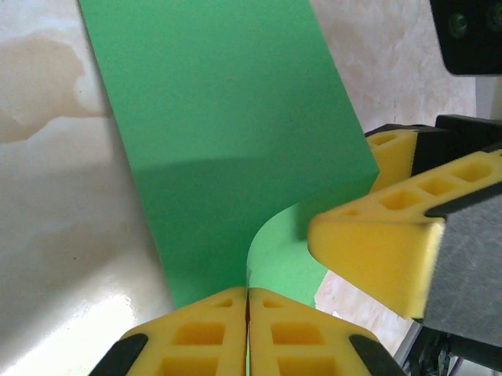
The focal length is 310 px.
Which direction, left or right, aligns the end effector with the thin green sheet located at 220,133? left
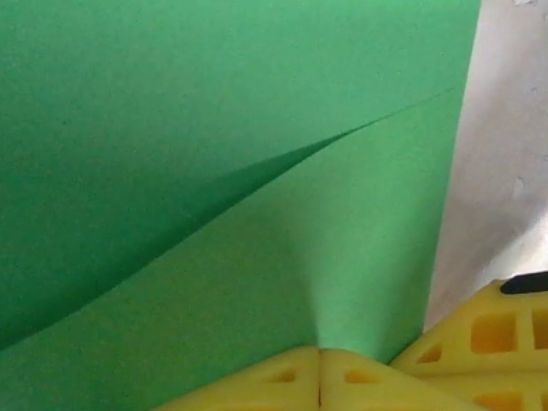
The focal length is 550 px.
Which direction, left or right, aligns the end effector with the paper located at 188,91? left
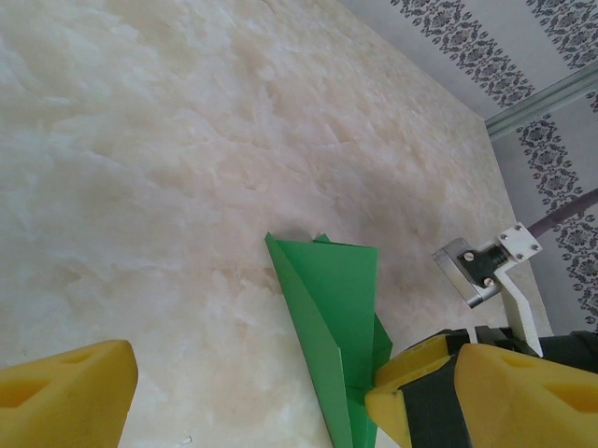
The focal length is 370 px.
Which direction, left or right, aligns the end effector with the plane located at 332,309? right
